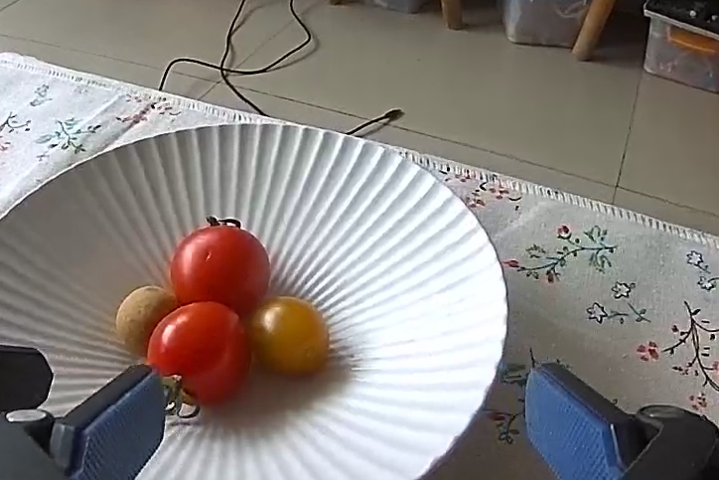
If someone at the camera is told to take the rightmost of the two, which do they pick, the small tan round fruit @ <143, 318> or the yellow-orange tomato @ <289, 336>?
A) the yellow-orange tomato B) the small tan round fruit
A) the yellow-orange tomato

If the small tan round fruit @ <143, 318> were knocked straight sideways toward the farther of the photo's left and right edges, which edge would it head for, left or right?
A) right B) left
A) right

